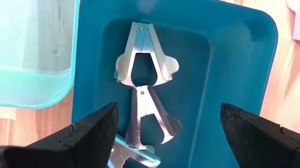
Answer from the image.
- How much left-right adjustment before the fingers are lined up with the teal bin at pixel <251, 49>? Answer in a sentence.
- Taken left-right from the claw, the teal bin at pixel <251, 49> is located 6.6 cm right.
